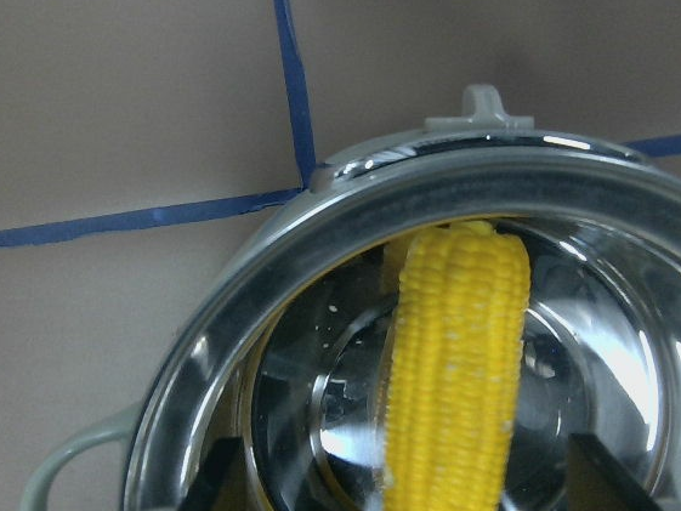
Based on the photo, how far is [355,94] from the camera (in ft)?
0.955

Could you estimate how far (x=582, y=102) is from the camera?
0.942 ft

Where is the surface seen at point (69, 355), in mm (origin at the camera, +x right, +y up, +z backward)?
(-148, -54, -313)

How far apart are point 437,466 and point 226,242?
165 mm

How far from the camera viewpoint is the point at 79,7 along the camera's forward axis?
299 mm

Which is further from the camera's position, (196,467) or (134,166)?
(134,166)

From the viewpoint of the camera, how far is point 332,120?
0.963 ft

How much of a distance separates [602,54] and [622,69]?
13 mm

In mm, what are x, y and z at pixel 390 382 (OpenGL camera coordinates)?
(18, -46, -204)

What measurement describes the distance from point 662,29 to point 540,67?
0.212ft

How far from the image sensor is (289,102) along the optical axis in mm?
296

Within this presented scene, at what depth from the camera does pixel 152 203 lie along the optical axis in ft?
1.000

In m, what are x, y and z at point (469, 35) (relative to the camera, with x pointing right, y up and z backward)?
(0.066, 0.112, -0.285)

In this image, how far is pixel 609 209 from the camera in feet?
0.518

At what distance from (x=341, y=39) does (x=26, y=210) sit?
0.192 metres

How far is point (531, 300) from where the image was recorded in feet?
0.759

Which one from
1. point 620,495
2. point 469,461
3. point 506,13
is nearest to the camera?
point 620,495

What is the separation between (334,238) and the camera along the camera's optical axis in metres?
0.159

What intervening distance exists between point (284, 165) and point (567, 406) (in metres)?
0.181

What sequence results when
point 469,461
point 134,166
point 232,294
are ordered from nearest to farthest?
1. point 232,294
2. point 469,461
3. point 134,166

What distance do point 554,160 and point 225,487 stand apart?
11.9 cm

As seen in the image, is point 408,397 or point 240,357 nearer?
point 240,357

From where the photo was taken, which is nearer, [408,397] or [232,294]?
[232,294]
